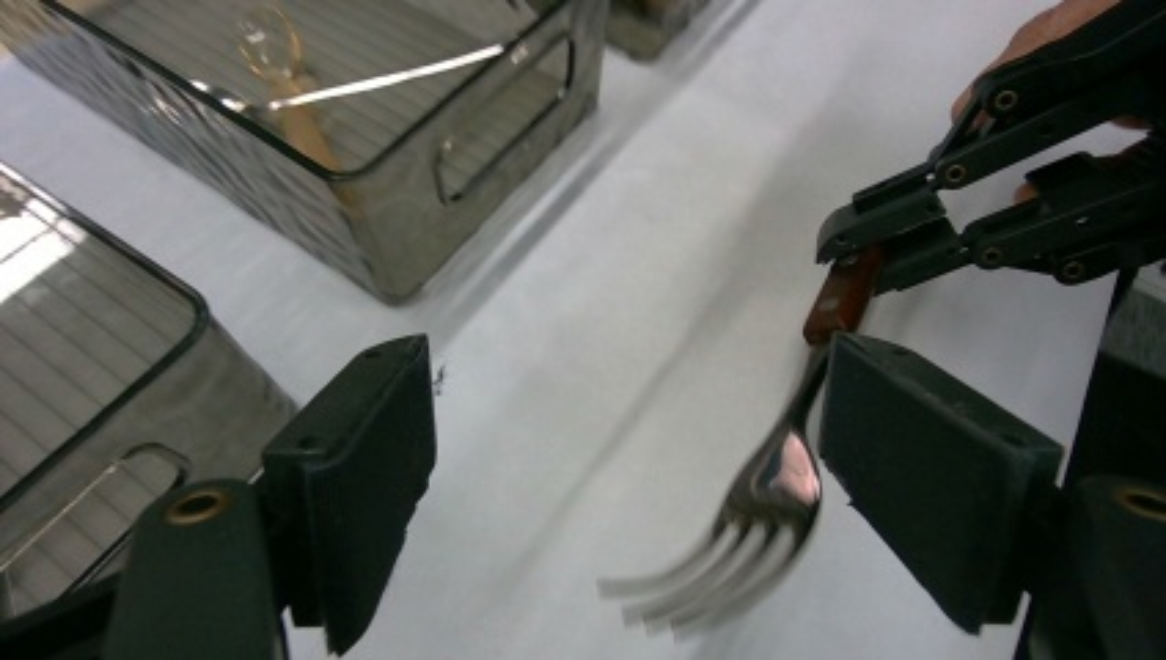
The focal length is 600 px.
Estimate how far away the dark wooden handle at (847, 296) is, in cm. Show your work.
Real span ~ 1.5 cm
Opposite edges: (822, 285), (864, 305)
Apparent span = sqrt((864 - 822)**2 + (305 - 285)**2) = 47 px
Depth = focal length * real span / apparent span = 600 * 1.5 / 47 = 19.1 cm
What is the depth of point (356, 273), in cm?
22.9
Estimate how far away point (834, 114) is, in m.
0.305
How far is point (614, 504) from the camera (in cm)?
20.6
